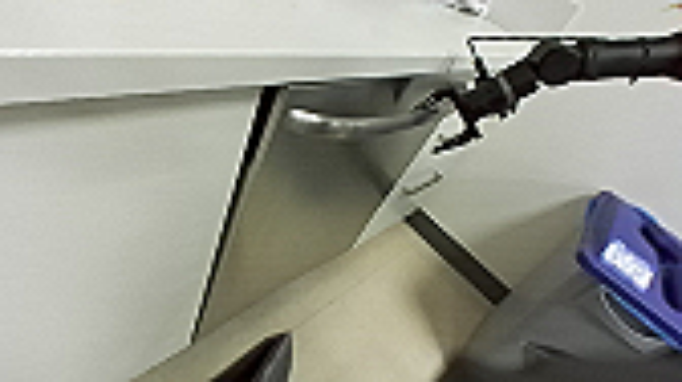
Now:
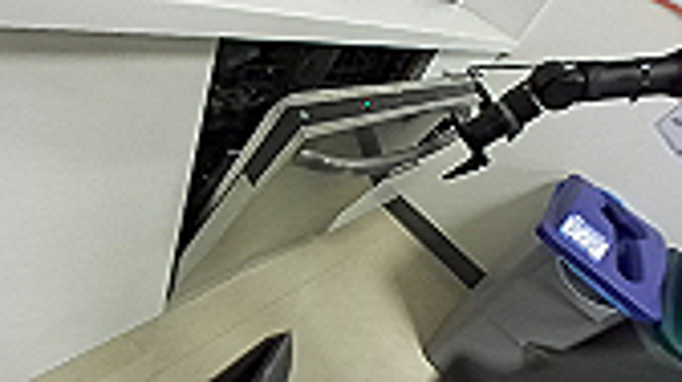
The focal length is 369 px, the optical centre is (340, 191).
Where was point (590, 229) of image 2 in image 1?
[632, 256]
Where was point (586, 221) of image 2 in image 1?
[627, 246]
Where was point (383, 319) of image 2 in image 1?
[408, 339]
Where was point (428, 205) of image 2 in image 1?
[449, 218]
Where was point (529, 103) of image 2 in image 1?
moved
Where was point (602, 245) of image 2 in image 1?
[647, 274]
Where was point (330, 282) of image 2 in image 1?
[354, 302]
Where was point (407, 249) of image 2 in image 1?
[430, 265]
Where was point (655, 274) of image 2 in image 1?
out of view
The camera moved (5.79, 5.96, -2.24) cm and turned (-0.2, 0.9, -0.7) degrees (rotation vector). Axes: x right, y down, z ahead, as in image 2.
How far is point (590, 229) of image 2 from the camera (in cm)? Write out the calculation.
Match in image 1: (632, 256)
Lens distortion: small
Corrected for the turn = (632, 256) rotated by (0.2, -0.9, 0.7) degrees = (622, 257)
Shift in x = 622 − 590 = 32 px
Pixels from centre = 622 − 340 = 282 px
Depth = (focal length × move right − pixels from centre × move ahead) / shift = (369 × 5.79 − 282 × (-2.24)) / 32 = (2136.51 − (-631.68)) / 32 = 2768.19 / 32 = 86.5 cm
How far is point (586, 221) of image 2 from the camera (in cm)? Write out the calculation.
Match in image 1: (627, 246)
Lens distortion: small
Corrected for the turn = (627, 246) rotated by (0.2, -0.9, 0.7) degrees = (617, 247)
Shift in x = 617 − 586 = 31 px
Pixels from centre = 617 − 340 = 277 px
Depth = (focal length × move right − pixels from centre × move ahead) / shift = (369 × 5.79 − 277 × (-2.24)) / 31 = (2136.51 − (-620.48)) / 31 = 2756.99 / 31 = 88.9 cm
